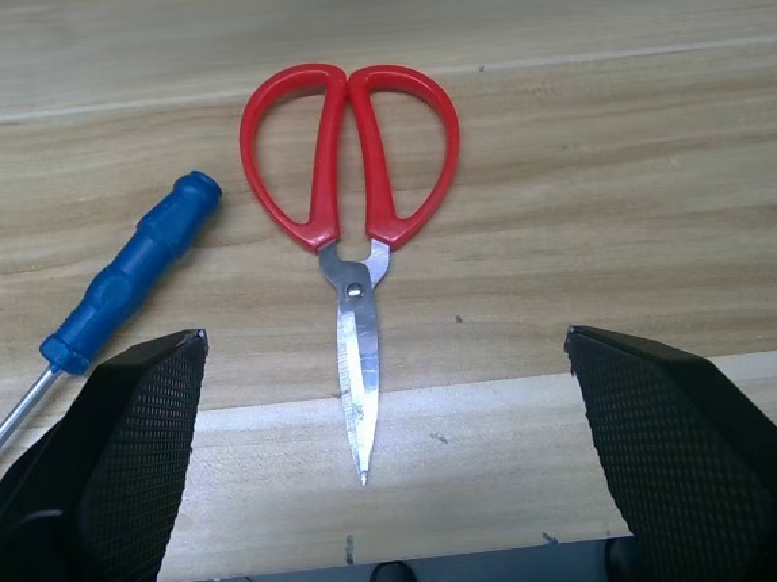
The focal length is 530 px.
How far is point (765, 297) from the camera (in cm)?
20.2
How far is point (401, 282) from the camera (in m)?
0.208
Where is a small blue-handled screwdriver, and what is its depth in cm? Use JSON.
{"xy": [164, 233], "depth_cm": 20.3}
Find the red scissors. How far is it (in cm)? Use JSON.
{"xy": [353, 280], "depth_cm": 20.5}
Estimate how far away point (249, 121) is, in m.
0.227
